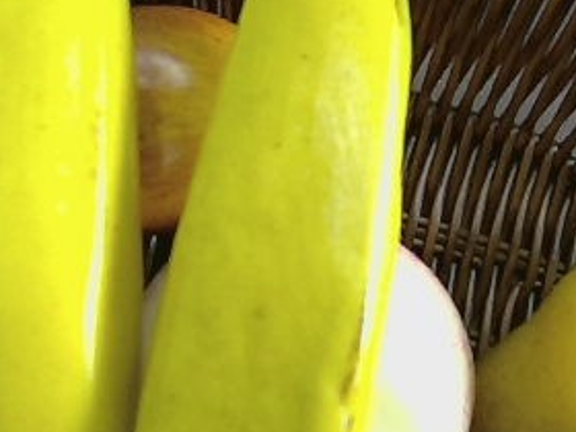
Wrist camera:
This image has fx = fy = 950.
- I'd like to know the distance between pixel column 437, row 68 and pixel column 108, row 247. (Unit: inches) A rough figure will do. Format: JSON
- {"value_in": 4}
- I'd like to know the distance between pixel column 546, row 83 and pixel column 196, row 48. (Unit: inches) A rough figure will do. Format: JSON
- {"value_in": 4}
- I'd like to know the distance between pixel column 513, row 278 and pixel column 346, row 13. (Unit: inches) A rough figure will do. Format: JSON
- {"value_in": 4}
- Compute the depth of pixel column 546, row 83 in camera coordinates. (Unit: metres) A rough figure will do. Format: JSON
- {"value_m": 0.24}
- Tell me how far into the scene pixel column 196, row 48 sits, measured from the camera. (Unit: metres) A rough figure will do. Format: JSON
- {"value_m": 0.21}
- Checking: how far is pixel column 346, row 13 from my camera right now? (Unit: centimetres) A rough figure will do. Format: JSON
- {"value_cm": 17}
